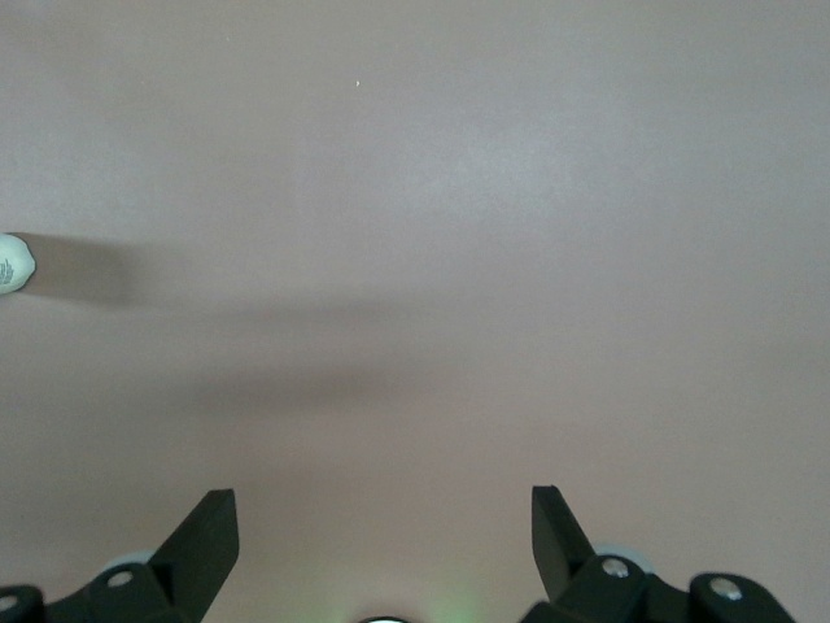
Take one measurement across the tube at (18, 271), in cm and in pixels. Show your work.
True size ≈ 6.1 cm
Edge pixels: (18, 238), (18, 290)
Size in the image = 290 − 238 = 52 px
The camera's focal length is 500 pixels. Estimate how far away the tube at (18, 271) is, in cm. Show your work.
Distance = focal length × true size / size in the image = 500 × 6.1 / 52 = 58.7 cm
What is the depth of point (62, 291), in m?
0.613
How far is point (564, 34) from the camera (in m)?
0.570
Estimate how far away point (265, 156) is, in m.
0.589
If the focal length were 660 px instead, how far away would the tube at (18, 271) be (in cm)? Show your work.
Distance = focal length × true size / size in the image = 660 × 6.1 / 52 = 77.4 cm
